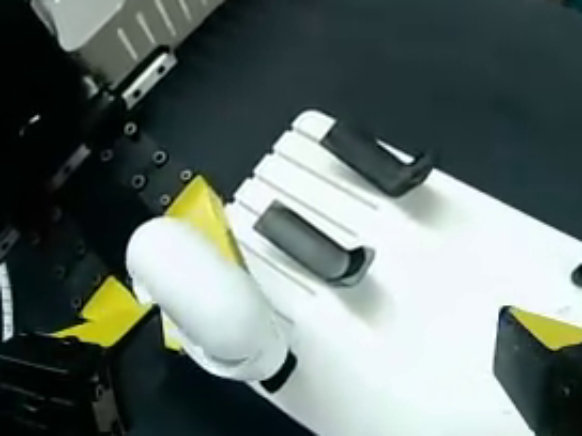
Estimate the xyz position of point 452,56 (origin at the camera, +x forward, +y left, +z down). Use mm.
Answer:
(292, -115, -114)

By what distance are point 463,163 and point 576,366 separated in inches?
8.11

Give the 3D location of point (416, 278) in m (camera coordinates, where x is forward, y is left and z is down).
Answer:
(0.232, -0.065, 0.033)

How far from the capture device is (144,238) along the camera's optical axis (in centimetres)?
12.4

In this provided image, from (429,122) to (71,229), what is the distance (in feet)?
0.717

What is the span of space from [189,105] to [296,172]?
4.52 inches

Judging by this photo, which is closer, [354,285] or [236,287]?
[236,287]

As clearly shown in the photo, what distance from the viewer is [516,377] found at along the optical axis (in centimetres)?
9.2

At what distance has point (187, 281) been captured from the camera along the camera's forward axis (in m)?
0.119

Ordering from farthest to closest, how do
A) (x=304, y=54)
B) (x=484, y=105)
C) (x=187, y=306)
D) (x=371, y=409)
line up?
(x=304, y=54) → (x=484, y=105) → (x=371, y=409) → (x=187, y=306)

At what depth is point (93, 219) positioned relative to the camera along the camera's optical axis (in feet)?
0.521

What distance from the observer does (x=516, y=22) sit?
29.0 cm

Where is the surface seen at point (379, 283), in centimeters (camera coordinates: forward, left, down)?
(23.6, -4.6, 3.5)

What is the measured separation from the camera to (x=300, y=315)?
0.241 meters

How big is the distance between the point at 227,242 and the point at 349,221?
4.99 inches

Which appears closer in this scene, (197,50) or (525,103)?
(525,103)

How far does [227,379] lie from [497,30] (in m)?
0.302

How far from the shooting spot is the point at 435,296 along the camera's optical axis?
0.226 meters

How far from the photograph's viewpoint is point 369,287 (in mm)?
237

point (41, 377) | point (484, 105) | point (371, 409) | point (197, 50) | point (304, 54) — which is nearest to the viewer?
point (41, 377)

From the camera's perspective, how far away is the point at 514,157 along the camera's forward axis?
0.820ft

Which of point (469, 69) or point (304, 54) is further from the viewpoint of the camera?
point (304, 54)

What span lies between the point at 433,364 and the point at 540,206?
0.363 ft
